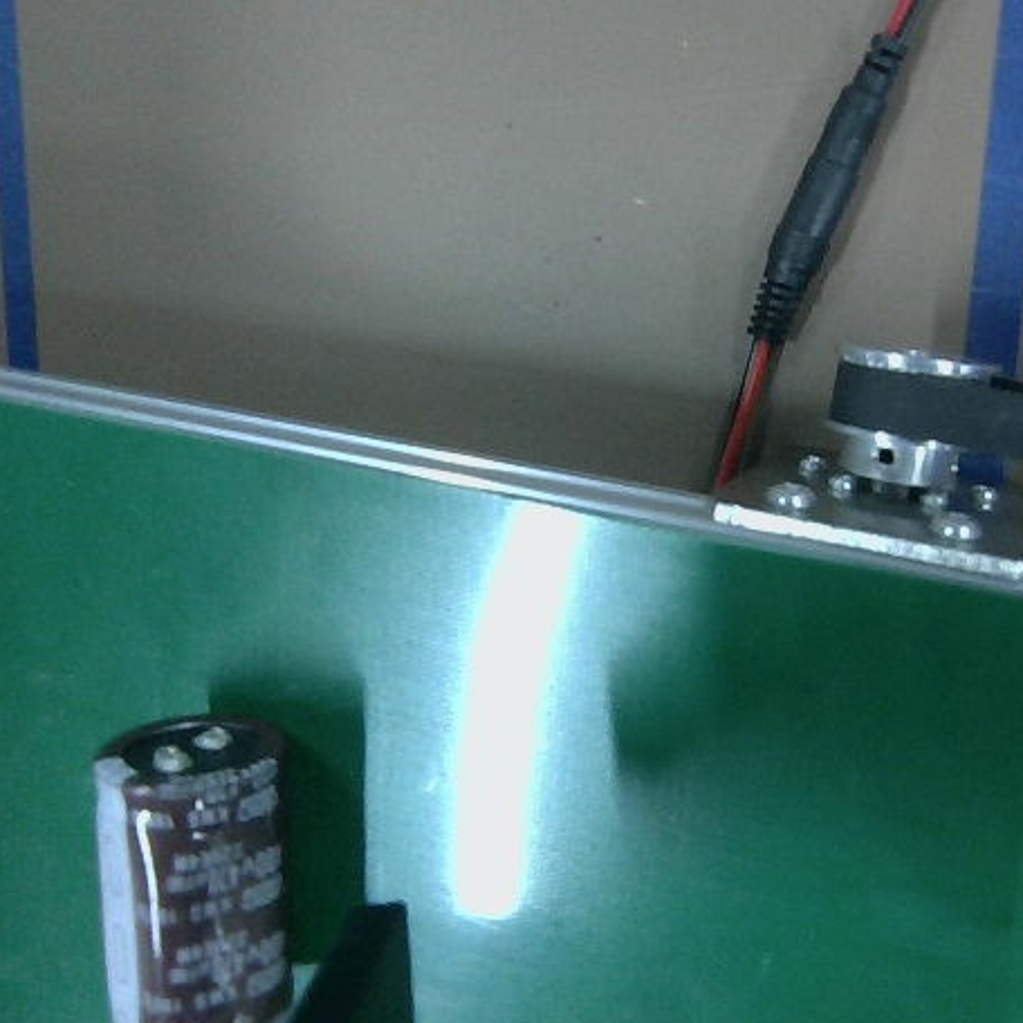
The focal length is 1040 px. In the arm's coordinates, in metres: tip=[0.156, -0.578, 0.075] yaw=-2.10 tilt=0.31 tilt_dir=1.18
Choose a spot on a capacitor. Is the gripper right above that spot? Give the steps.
Capacitor: pixel (191, 815)
Going straight down, the gripper lands at: (728, 900)
Gap right in the picture: about -0.082 m
Gap up in the picture: about 0.015 m
Picture right, in the arm's axes = (cos(yaw), sin(yaw)) = (cos(-2.10), sin(-2.10)) = (-0.505, -0.863)
Picture up, in the arm's axes = (-sin(yaw), cos(yaw)) = (0.863, -0.505)
Move = gap right * picture right + gap up * picture up = -0.082 * (-0.505, -0.863) + 0.015 * (0.863, -0.505) = (0.054, 0.063) m
Target = tip + move = (0.156, -0.578) + (0.054, 0.063) = (0.210, -0.515) m
Distance to move = sqrt(0.054^2 + 0.063^2) = 0.083 m
Lined up (within 0.02 m)? 0.083 >= 0.02, so no
